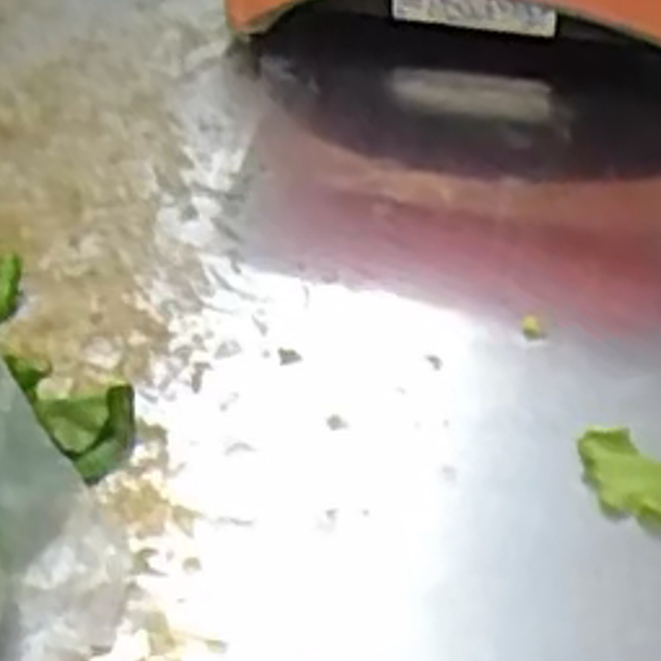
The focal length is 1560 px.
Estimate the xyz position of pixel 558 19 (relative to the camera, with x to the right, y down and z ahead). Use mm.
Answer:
(109, -149, 752)

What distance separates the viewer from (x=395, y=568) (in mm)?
589

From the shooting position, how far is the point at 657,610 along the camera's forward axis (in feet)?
1.90

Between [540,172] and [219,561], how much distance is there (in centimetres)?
28.1

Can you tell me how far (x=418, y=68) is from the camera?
0.79 meters

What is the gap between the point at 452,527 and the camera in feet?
1.97

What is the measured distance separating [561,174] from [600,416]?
17.9 cm

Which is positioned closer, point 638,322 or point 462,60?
point 638,322

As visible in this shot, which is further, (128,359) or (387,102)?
(387,102)

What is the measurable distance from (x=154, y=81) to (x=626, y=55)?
230 mm

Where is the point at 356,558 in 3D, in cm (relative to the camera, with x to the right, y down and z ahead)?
(1.0, 8.6, 59.1)

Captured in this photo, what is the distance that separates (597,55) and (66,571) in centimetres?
36.6

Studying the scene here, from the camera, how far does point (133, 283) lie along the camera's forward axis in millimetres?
688

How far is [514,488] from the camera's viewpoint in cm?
61.2

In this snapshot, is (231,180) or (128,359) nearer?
(128,359)

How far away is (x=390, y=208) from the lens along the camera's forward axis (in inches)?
30.09

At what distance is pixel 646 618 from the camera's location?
0.58 metres

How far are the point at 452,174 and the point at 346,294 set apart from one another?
0.14 metres

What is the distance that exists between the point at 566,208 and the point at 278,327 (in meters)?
0.18

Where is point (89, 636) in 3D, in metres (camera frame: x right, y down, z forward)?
(-0.088, 0.112, 0.569)

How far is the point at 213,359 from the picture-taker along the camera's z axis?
66.3 cm
